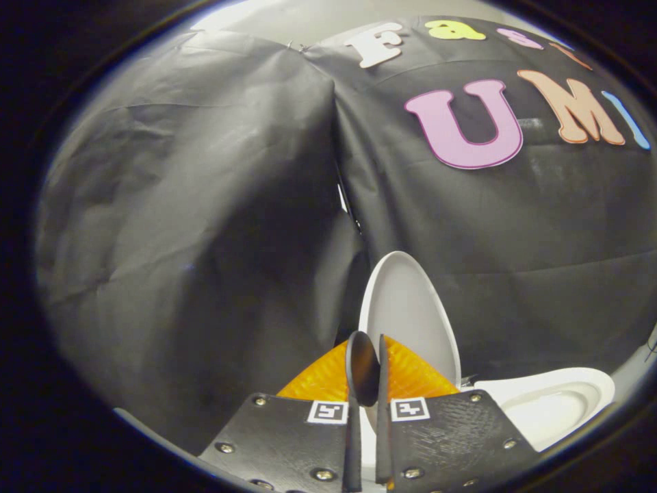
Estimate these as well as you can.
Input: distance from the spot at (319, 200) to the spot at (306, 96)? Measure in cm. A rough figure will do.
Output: That's roughly 39 cm.
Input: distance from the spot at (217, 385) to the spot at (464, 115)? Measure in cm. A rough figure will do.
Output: That's roughly 90 cm.
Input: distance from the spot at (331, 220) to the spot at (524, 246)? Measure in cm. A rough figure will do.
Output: That's roughly 52 cm.
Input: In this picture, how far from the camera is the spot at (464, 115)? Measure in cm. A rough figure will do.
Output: 45 cm or so.
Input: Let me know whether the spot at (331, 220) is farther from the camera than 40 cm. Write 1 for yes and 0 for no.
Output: 1
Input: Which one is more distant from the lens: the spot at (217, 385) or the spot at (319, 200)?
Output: The spot at (319, 200), by depth.
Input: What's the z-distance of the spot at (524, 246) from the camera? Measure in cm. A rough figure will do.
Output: Approximately 43 cm.
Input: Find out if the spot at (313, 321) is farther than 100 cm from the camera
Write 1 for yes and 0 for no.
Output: 0
